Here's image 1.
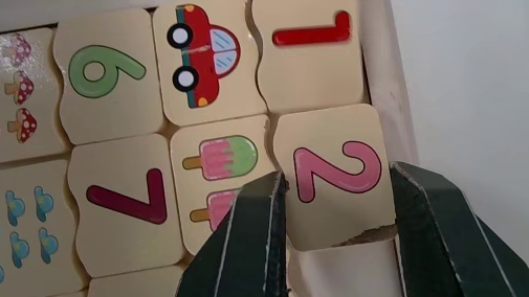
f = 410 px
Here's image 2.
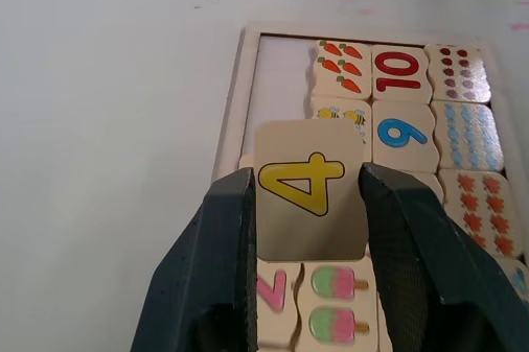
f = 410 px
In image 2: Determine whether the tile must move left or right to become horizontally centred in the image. left
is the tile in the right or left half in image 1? left
